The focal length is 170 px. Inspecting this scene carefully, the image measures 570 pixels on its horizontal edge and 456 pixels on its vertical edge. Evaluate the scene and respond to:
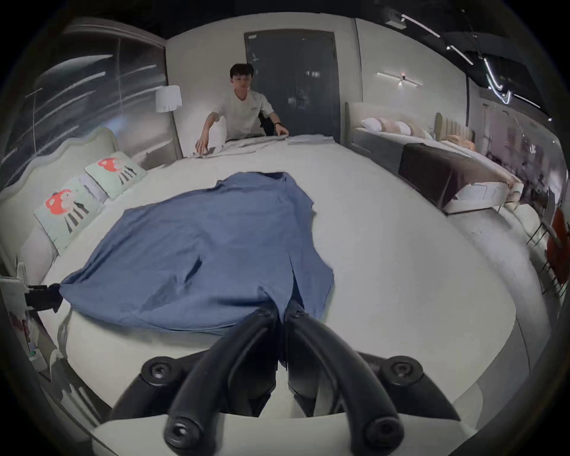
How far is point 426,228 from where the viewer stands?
0.878 ft

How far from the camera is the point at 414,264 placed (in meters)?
0.207

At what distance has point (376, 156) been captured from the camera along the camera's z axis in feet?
5.895

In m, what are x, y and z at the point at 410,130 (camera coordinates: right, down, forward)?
(2.029, -1.603, 1.930)

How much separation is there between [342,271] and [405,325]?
0.112 metres

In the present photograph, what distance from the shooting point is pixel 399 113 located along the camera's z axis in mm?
2074

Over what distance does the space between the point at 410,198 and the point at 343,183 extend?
7.42 inches

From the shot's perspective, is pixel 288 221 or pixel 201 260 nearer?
pixel 201 260

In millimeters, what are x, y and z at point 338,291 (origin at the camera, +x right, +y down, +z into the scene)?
(67, 79, 196)

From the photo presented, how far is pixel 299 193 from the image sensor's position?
36.0 cm

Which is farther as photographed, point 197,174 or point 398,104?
point 398,104

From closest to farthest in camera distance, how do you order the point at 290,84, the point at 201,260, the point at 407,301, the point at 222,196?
the point at 407,301
the point at 201,260
the point at 222,196
the point at 290,84

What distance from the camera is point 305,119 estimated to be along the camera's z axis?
2.384m

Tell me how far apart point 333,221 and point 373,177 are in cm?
28.3

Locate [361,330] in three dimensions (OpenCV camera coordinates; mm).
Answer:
(84, 112, 152)

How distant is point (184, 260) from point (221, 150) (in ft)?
3.423

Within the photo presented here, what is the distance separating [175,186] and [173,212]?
0.294m

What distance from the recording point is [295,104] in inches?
87.53

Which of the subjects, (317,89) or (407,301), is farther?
(317,89)

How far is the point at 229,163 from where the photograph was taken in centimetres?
73.5

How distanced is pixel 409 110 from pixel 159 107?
4171 mm

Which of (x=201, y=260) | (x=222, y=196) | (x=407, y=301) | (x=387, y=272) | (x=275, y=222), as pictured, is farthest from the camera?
(x=222, y=196)

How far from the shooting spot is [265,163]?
0.653 meters
